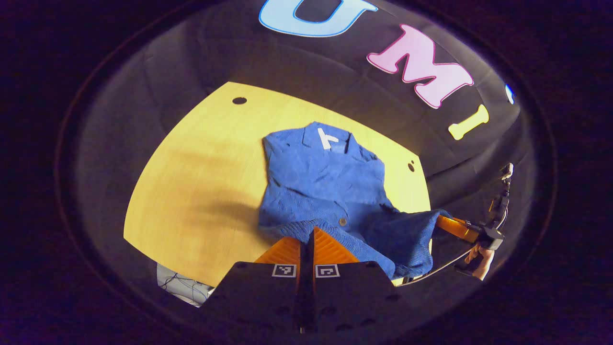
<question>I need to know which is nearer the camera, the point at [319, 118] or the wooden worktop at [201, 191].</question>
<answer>The wooden worktop at [201, 191].</answer>
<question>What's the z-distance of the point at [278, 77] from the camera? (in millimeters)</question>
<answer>427 millimeters.</answer>
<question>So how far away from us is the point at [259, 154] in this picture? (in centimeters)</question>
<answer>41.2 centimeters.</answer>
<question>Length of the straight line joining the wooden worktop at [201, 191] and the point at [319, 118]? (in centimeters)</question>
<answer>48.7 centimeters.</answer>
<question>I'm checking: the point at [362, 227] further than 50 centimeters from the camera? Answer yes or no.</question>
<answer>No.</answer>
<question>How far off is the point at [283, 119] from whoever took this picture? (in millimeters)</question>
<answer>500 millimeters.</answer>
